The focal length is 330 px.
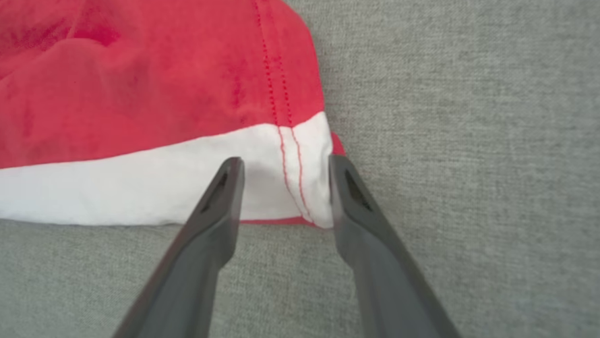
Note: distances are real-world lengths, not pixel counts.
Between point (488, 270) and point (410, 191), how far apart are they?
3.1 centimetres

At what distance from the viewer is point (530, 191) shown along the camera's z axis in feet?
0.342

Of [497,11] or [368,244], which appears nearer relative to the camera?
[368,244]

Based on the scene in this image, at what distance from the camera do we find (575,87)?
10.5 centimetres

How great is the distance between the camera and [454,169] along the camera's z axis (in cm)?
11.2

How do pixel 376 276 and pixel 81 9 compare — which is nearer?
pixel 376 276

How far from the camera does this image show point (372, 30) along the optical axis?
12.9 cm

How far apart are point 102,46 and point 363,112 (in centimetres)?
11.8

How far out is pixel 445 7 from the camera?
0.399ft

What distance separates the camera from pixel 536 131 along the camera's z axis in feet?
0.347

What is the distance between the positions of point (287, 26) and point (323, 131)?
0.143ft

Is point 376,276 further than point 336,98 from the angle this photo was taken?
No

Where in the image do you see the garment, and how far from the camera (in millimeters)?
[77,65], 144 millimeters

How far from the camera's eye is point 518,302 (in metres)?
0.102

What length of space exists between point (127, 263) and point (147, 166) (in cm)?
4.7

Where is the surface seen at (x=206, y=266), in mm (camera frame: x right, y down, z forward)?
(-21, 22, 75)

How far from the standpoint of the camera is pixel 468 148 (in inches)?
4.38

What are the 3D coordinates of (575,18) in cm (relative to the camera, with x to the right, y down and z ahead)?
(8.9, -4.8, 10.7)
